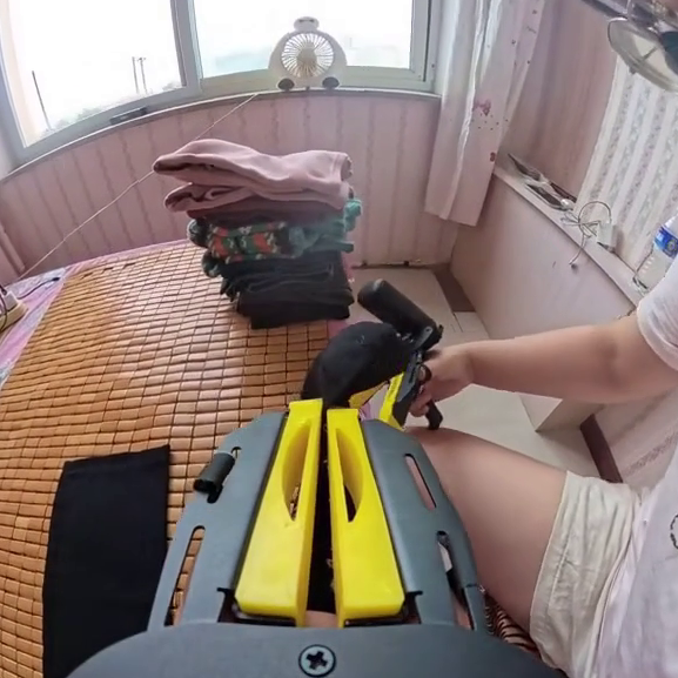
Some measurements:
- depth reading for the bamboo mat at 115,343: 62 centimeters.
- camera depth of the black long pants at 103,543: 33 centimeters.
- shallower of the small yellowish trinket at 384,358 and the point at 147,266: Not visible.
